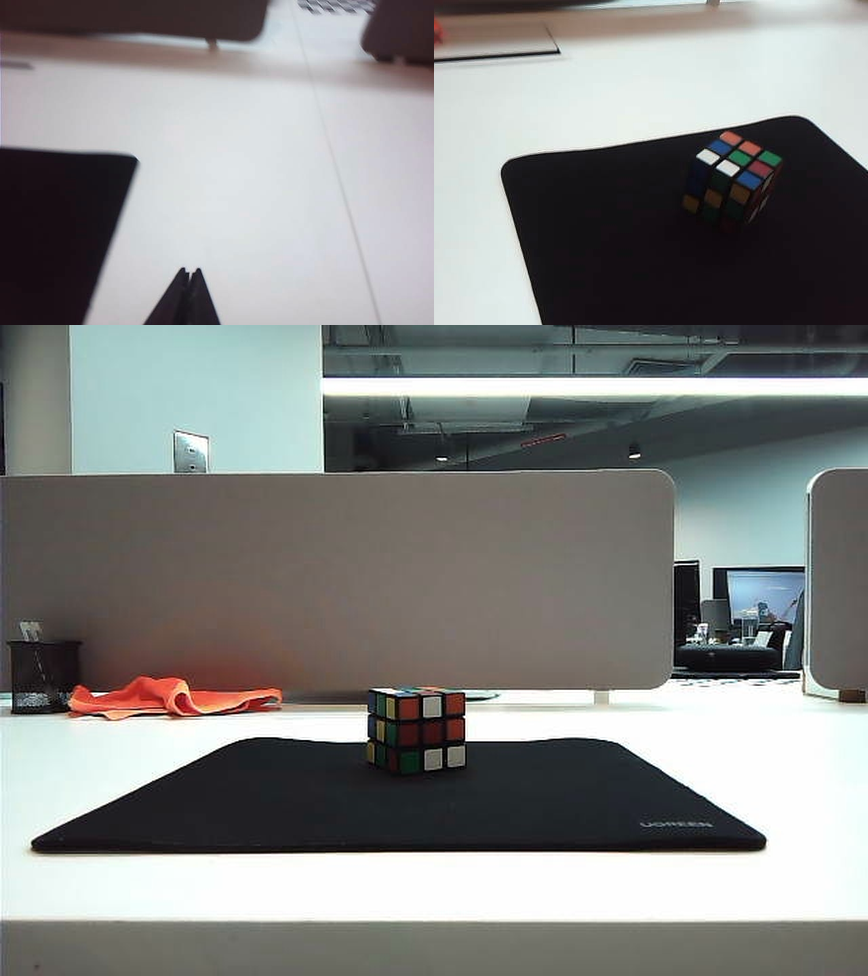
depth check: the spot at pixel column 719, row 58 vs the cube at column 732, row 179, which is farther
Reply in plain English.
Seen from the camera, of the spot at pixel column 719, row 58 and the cube at column 732, row 179 the further one is the spot at pixel column 719, row 58.

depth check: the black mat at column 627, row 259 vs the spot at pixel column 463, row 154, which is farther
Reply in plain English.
Seen from the camera, of the black mat at column 627, row 259 and the spot at pixel column 463, row 154 the further one is the spot at pixel column 463, row 154.

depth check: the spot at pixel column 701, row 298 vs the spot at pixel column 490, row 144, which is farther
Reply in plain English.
Seen from the camera, of the spot at pixel column 701, row 298 and the spot at pixel column 490, row 144 the further one is the spot at pixel column 490, row 144.

